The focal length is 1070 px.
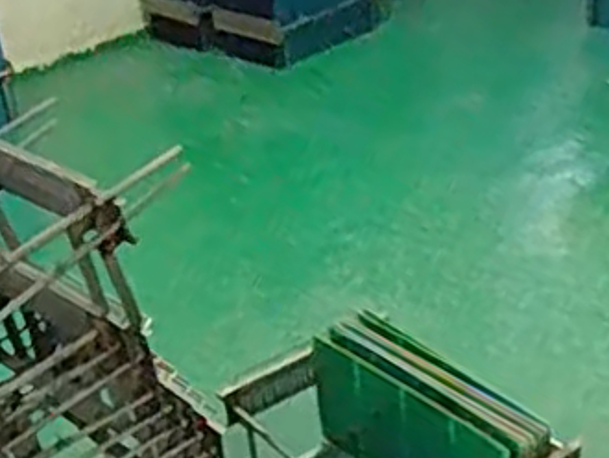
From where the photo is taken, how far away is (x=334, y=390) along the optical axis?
2.321m

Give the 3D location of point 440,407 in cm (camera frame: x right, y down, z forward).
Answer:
(26.3, 34.9, 210.3)

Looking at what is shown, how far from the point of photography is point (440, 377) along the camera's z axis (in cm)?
214.2

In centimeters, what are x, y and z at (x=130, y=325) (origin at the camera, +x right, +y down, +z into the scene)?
(-30.0, 16.7, 181.3)

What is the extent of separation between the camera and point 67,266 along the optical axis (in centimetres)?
167.9

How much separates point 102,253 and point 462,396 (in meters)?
0.772

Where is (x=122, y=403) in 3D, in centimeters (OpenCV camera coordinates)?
(-32.3, 31.0, 186.2)

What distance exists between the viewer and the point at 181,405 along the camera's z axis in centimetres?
193.8

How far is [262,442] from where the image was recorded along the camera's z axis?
2261 mm

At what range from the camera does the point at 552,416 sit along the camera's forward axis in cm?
244.4

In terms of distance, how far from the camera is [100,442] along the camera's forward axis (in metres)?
1.855

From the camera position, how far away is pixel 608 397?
2535 mm

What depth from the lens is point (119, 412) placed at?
1862 millimetres
